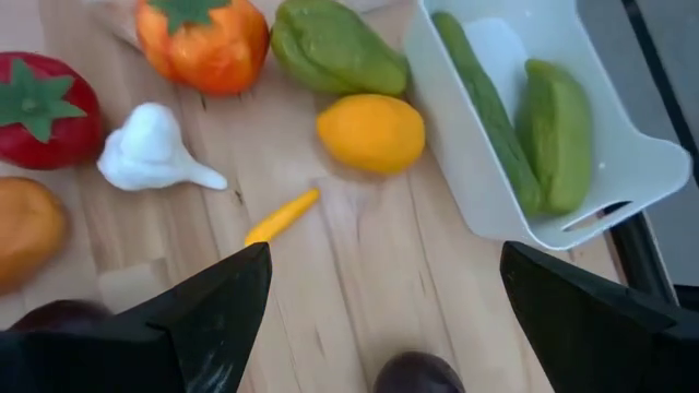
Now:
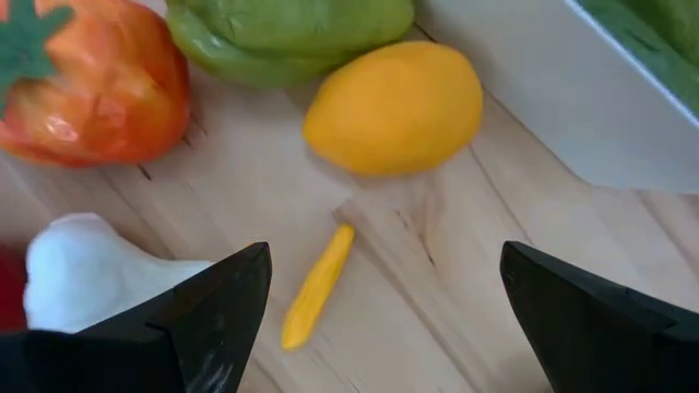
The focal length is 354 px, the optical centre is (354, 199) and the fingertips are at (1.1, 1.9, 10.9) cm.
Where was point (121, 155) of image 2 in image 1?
[208, 84]
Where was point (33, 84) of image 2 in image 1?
[191, 26]
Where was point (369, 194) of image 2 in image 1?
[336, 180]
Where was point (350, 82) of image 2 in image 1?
[356, 103]
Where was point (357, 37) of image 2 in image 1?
[371, 83]
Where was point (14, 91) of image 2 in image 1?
[181, 25]
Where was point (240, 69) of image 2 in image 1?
[300, 69]
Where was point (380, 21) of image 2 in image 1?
[386, 80]
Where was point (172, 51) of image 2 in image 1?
[264, 43]
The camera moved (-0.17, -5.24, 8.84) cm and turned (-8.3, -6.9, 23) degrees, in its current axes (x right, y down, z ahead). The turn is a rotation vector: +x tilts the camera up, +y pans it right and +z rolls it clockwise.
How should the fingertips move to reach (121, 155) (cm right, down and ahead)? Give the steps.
In image 1: (208, 84)
Lens distortion: small
Without the rotation = (208, 84) rotated by (8.3, 6.9, -23) degrees = (207, 92)
Disparity in x = 207 - 121 = 86 px
Pixels from centre = 207 - 354 = -147 px
Depth = (focal length × move right - pixels from centre × move ahead) / disparity = (354 × (-0.17) - (-147) × 8.84) / 86 = (-60.18 - (-1299.48)) / 86 = 1239.3 / 86 = 14.4 cm
Right of the camera = (x - centre x) × depth / focal length = (121 - 354) × 14.4 / 354 = -9.5 cm
Down from the camera = (y - centre y) × depth / focal length = (155 - 199) × 14.4 / 354 = -1.8 cm
From the fingertips = (right, down, depth) - fingertips = (-9.5, -1.8, 14.4) - (1.1, 1.9, 10.9) = (-10.6, -3.7, 3.5) cm
Between the fingers? no
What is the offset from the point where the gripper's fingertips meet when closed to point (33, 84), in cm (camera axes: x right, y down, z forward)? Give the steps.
In image 1: (191, 26)
Lens distortion: small
Without the rotation = (191, 26) rotated by (8.3, 6.9, -23) degrees = (166, 44)
Disparity in x = 166 - 33 = 133 px
Pixels from centre = 166 - 354 = -188 px
Depth = (focal length × move right - pixels from centre × move ahead) / disparity = (354 × (-0.17) - (-188) × 8.84) / 133 = (-60.18 - (-1661.92)) / 133 = 1601.74 / 133 = 12.0 cm
Right of the camera ≈ -11.1 cm
Down from the camera ≈ -4.0 cm
From the fingertips = (right, down, depth) - fingertips = (-11.1, -4.0, 12.0) - (1.1, 1.9, 10.9) = (-12.2, -5.9, 1.1) cm
Between the fingers? no
